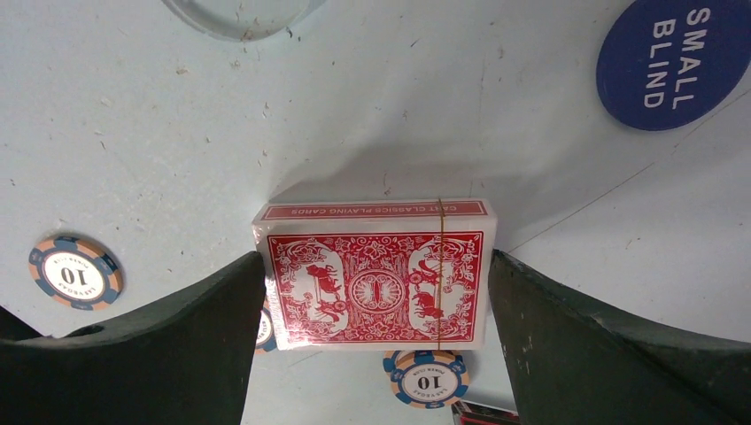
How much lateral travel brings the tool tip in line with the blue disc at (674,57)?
right 9.8 centimeters
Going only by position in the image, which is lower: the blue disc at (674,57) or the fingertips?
the fingertips
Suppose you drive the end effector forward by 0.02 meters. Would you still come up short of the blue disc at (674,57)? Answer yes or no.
yes
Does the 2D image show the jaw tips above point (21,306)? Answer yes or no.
yes
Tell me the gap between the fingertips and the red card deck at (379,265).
0.8 centimeters
